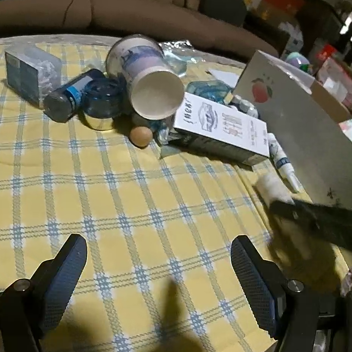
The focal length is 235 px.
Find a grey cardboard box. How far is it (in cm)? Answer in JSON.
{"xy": [304, 130], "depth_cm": 30.5}
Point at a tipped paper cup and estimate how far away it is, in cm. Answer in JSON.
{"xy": [149, 80], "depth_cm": 20.7}
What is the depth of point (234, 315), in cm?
16.2
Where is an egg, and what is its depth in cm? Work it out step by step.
Location: (140, 136)
Edge pixels: (129, 132), (152, 140)
Size in pixels = √((152 - 129)² + (140 - 132)²) = 24 px
Actual size ≈ 2.6 cm
Depth = focal length · actual size / size in pixels = 235 · 2.6 / 24 = 25.5 cm
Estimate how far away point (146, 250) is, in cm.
18.0
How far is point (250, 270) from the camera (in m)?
0.09
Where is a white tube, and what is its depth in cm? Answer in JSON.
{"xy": [283, 161], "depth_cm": 30.8}
